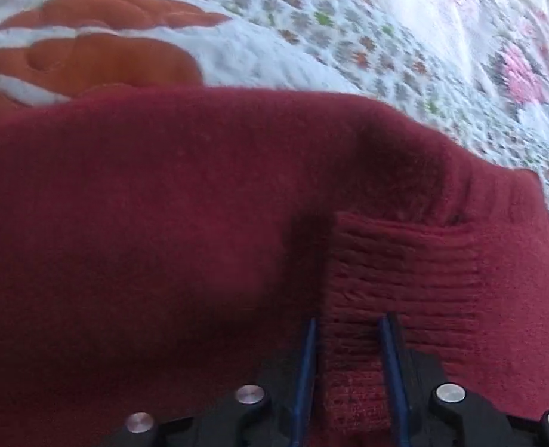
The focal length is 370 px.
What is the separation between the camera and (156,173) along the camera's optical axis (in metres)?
0.12

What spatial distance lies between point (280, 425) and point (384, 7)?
54.9 cm

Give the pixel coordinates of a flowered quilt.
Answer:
[241,3]

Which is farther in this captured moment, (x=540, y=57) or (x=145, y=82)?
(x=540, y=57)

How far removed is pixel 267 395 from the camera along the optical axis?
79 mm

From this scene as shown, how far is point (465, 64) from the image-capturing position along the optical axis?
51.4 cm

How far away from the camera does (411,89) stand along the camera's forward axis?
0.823 feet

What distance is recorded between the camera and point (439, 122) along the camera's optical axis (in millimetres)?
260

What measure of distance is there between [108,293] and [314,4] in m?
0.23

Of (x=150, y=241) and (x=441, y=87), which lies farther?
(x=441, y=87)

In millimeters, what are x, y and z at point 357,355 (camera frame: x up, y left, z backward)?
(-48, -29, -124)

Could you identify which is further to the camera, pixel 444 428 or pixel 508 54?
pixel 508 54

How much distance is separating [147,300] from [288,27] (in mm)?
186

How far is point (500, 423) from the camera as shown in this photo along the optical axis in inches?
2.27

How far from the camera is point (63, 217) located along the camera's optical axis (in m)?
0.10

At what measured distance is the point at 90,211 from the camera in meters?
0.11

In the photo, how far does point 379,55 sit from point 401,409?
248mm

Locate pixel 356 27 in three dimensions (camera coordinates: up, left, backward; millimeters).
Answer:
(150, -56, -246)
